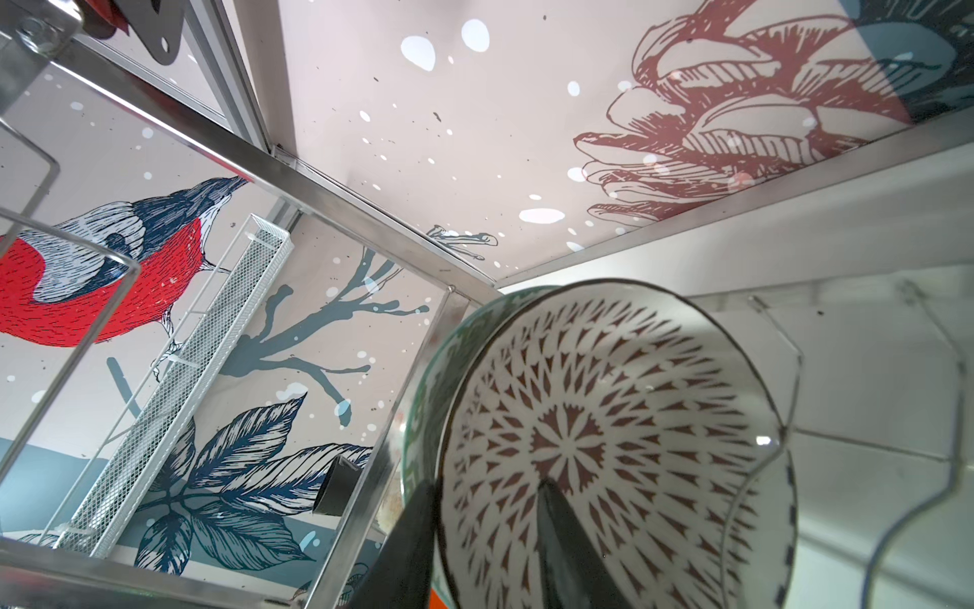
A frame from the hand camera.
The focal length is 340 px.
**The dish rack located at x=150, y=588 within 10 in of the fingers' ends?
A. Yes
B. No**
A

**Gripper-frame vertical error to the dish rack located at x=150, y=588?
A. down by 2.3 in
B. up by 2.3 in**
A

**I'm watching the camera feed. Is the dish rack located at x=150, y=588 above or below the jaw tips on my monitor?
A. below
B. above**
A

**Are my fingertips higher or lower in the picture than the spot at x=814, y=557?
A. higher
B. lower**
A

